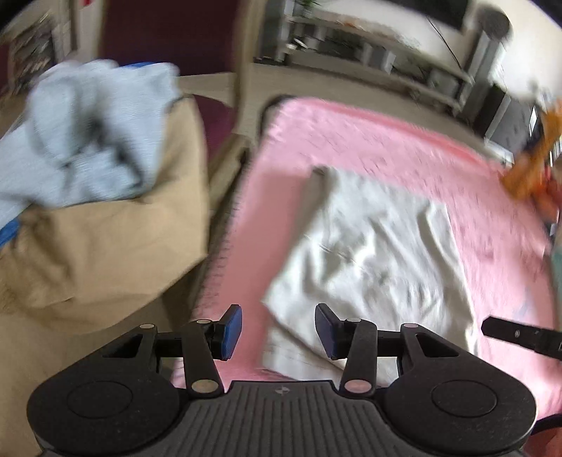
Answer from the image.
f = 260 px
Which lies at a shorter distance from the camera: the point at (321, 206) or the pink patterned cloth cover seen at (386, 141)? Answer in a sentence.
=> Comparing the point at (321, 206) and the pink patterned cloth cover seen at (386, 141), the smaller distance from the camera belongs to the point at (321, 206).
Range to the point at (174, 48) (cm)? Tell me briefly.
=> The point at (174, 48) sits 34.9 cm from the camera.
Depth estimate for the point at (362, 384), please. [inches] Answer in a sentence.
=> Along the camera's viewing axis, the point at (362, 384) is 2.4 in out.
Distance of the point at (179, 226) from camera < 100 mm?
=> nope
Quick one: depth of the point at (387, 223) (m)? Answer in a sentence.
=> The estimated depth of the point at (387, 223) from the camera is 0.287 m.
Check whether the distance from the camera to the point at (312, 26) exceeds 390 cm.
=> nope
